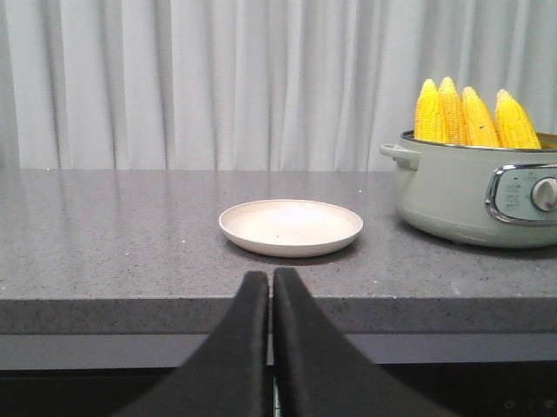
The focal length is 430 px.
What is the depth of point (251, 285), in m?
0.108
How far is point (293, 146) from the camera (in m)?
1.025
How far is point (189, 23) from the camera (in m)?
0.956
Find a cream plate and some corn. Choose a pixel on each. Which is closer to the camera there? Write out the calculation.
Cream plate: pixel (291, 228), depth ≈ 61.2 cm
Corn: pixel (474, 115), depth ≈ 68.0 cm
Comparison: 61.2 < 68.0
Closer to the camera: cream plate
